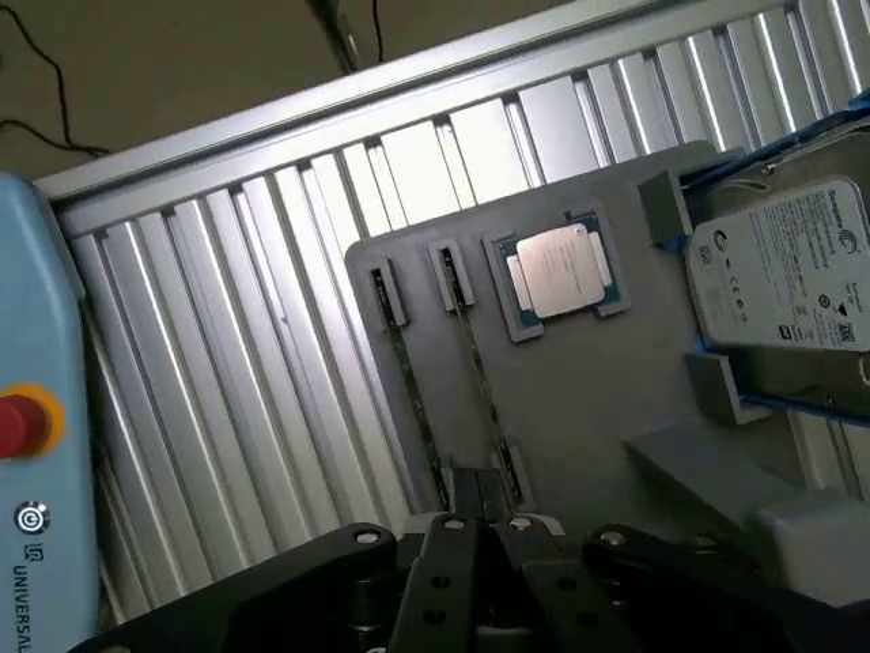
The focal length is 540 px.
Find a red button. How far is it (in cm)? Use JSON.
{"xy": [22, 415], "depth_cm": 24.5}
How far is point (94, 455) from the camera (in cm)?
30.0
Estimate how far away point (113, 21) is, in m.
1.165
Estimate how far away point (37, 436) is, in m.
0.254
